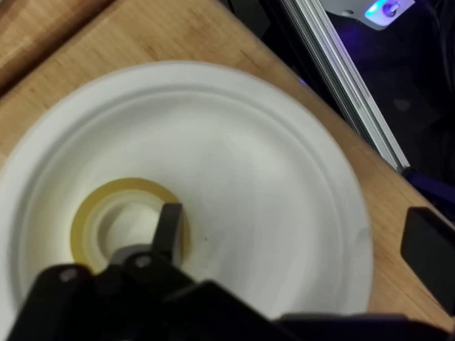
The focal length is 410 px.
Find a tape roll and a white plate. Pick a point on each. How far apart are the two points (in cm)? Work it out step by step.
Tape roll: at (114, 225), depth ~ 16.8 cm
White plate: at (187, 125), depth ~ 17.8 cm
Offset across the image ~ 5.2 cm
Depth offset = 17.8 - 16.8 = 1.0 cm
Straight-line distance = sqrt(offset across the image**2 + depth offset**2) = sqrt(5.2**2 + 1.0**2) = 5.3 cm
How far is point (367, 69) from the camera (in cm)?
45.2
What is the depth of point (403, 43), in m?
0.464
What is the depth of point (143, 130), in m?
0.173
